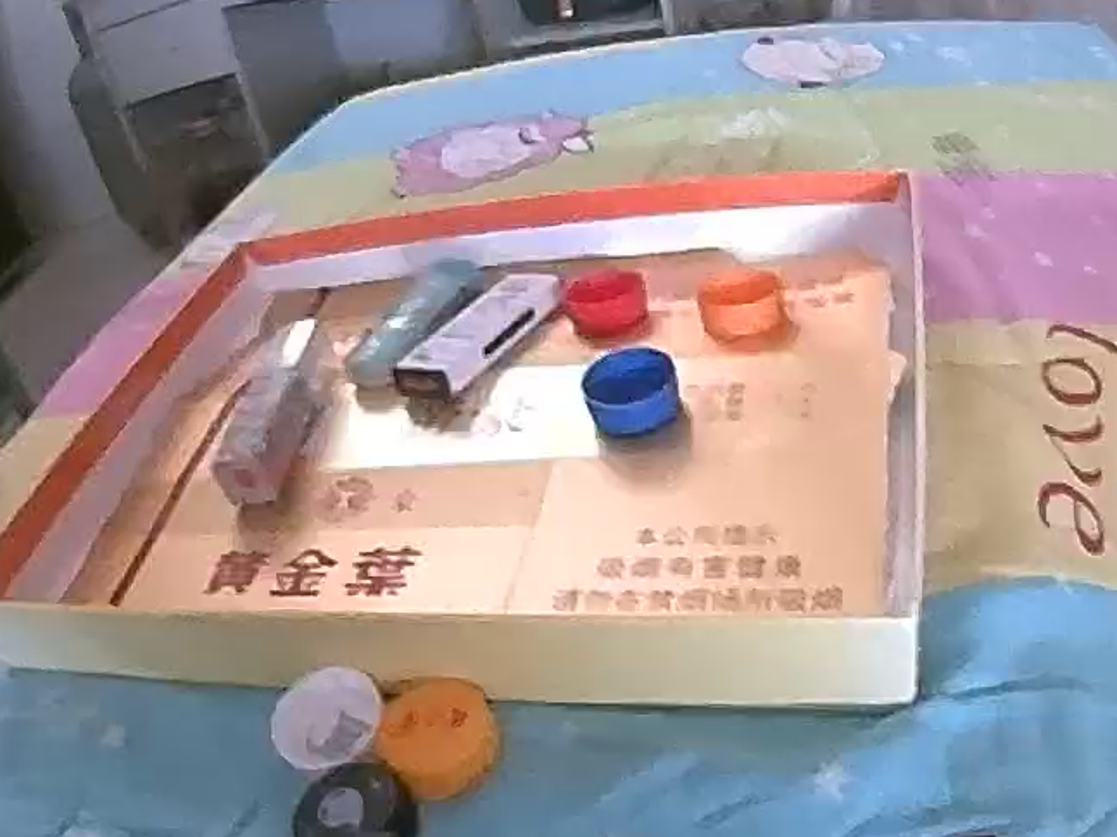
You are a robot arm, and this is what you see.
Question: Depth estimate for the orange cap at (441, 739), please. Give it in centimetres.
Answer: Looking through the camera, the orange cap at (441, 739) is about 25.2 centimetres away.

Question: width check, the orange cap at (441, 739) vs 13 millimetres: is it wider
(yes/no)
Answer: yes

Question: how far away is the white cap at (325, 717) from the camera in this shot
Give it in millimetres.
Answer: The range from the camera to the white cap at (325, 717) is 260 millimetres.

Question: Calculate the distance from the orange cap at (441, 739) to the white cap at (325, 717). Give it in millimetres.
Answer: The 3D distance between the orange cap at (441, 739) and the white cap at (325, 717) comes to 34 millimetres.

